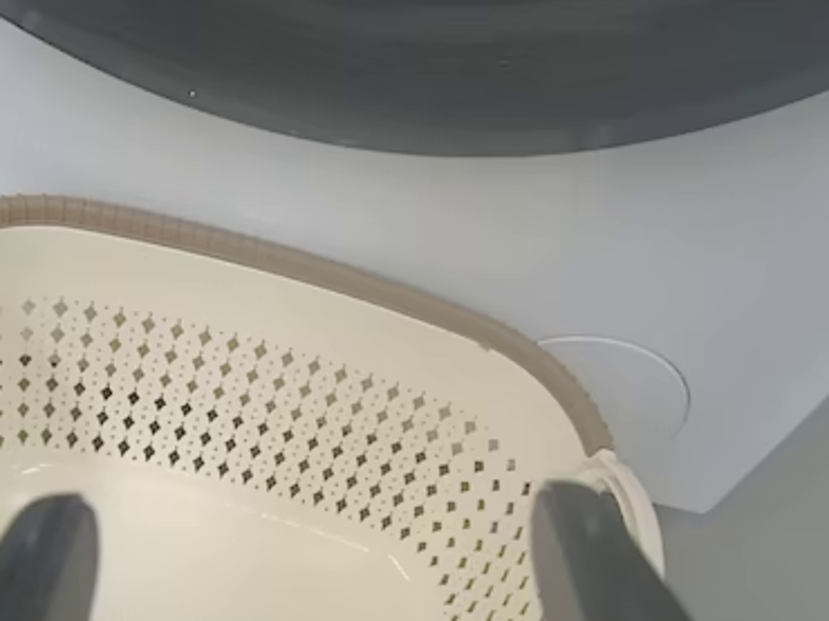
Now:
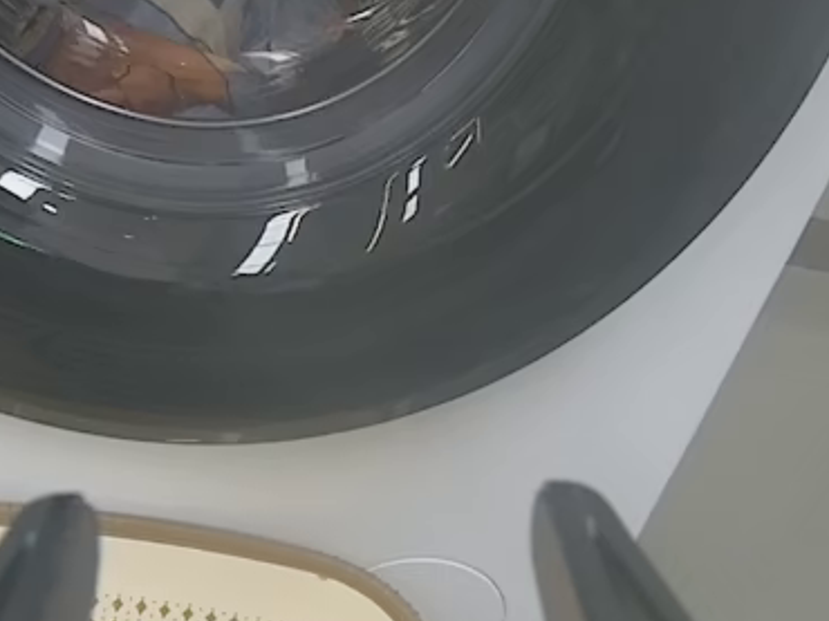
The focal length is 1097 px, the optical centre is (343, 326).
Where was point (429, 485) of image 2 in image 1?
[635, 249]
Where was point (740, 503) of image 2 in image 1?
out of view
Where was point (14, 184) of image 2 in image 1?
out of view
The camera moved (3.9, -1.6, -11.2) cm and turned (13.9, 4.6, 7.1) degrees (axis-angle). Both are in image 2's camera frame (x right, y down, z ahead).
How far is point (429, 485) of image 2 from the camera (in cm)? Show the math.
In image 1: (635, 249)
Lens distortion: small
Corrected for the turn = (635, 249) rotated by (-13.9, -4.6, -7.1) degrees = (549, 486)
Shift in x = 549 − 429 = 120 px
Pixels from centre = 549 − 343 = 206 px
Depth = (focal length × move right − pixels from centre × move ahead) ÷ shift = (1097 × 3.9 − 206 × (-11.2)) ÷ 120 = (4278.3 − (-2307.2)) ÷ 120 = 6585.5 ÷ 120 = 54.9 cm
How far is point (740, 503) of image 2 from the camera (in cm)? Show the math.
In image 1: out of view, so can't triangulate
Depth by eye ≈ 86.5 cm
